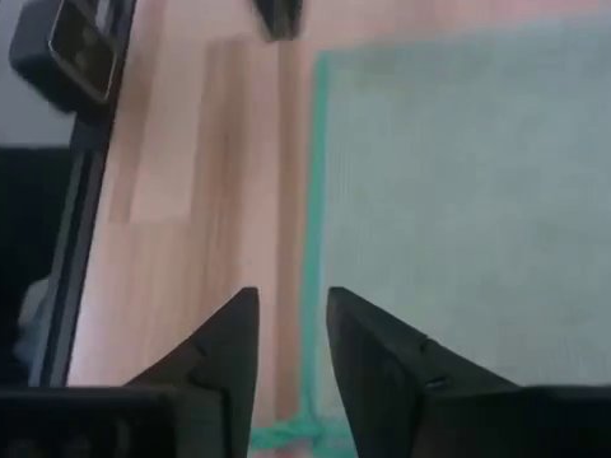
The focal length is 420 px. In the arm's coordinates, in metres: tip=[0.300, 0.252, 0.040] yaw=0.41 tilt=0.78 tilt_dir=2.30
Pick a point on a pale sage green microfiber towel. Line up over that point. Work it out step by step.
Pale sage green microfiber towel: pixel (485, 152)
Where the gripper would land: (325, 332)
Offset right in the image ≈ 0.070 m
Offset up in the image ≈ 0.071 m
Image right, in the arm's axes = (cos(yaw), sin(yaw)) = (cos(0.41), sin(0.41)) = (0.917, 0.399)
Image up, in the arm's axes = (-sin(yaw), cos(yaw)) = (-0.399, 0.917)
Move = offset right × image right + offset up × image up = 0.070 × (0.917, 0.399) + 0.071 × (-0.399, 0.917) = (0.036, 0.093) m
New position = tip + move = (0.300, 0.252) + (0.036, 0.093) = (0.336, 0.345) m
Length of the move = √(0.036² + 0.093²) = 0.100 m
Lined up to begin with (within 0.02 m)? 0.100 ≥ 0.02, so no
